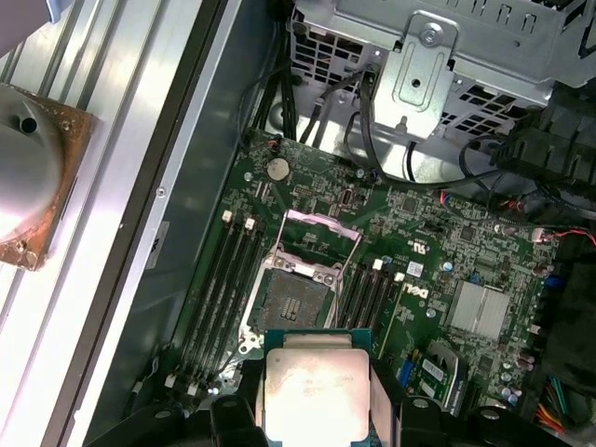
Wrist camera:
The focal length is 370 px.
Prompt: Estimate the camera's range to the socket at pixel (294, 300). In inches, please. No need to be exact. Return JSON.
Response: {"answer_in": 13}

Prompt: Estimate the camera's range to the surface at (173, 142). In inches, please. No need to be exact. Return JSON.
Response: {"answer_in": 7}

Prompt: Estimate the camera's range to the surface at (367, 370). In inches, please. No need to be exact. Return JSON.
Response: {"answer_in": 6}

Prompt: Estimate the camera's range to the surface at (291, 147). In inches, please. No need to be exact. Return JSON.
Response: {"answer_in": 13}

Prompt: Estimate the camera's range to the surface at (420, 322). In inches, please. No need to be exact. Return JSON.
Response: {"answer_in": 13}

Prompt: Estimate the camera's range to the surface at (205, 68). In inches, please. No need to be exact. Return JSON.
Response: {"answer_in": 7}

